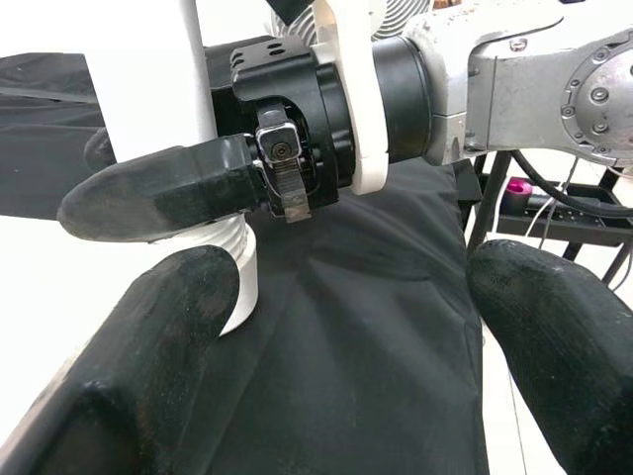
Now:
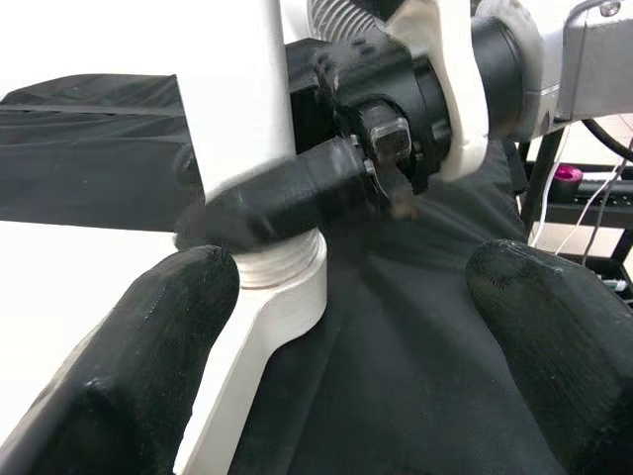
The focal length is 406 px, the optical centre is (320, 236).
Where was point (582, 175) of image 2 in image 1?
[531, 189]
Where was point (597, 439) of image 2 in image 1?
on the gripper
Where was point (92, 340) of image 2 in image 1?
on the gripper
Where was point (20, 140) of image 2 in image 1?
out of view
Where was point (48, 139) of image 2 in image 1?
out of view
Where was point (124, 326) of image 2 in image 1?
on the gripper
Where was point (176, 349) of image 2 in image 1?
on the gripper
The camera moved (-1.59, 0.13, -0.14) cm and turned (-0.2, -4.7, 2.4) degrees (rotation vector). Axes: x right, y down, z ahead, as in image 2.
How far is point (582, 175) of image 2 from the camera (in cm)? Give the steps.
Same point in image 1: (531, 189)
Lens distortion: small
With the camera's turn undone = (531, 189) rotated by (0.2, 4.7, -2.4) degrees = (573, 175)
Disparity in x = 573 − 582 = -9 px, too small to triangulate
Depth ≈ 68.5 cm
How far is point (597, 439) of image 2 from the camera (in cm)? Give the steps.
Same point in image 1: it moves with the camera, so can't triangulate
Depth ≈ 6.0 cm
